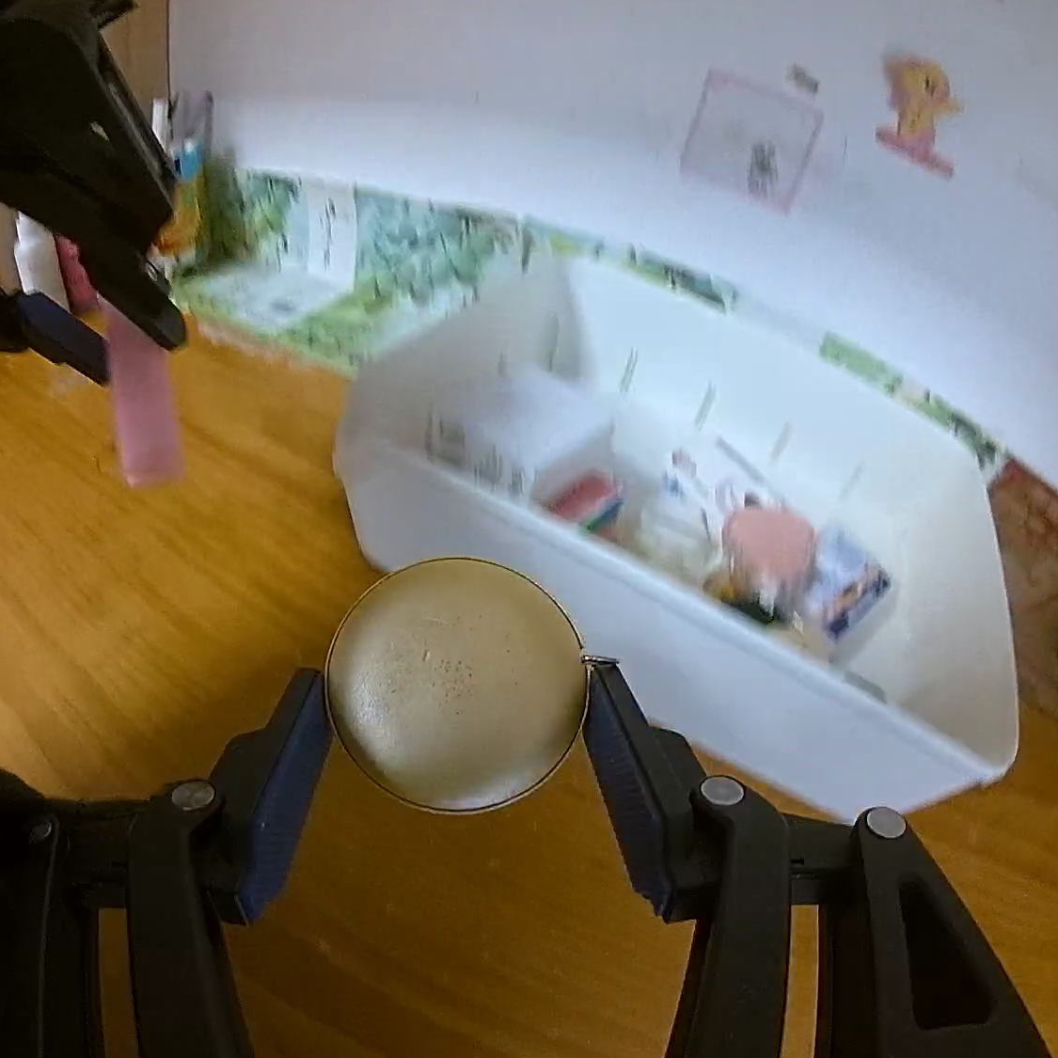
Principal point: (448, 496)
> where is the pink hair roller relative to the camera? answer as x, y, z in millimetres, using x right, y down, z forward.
-107, -40, 175
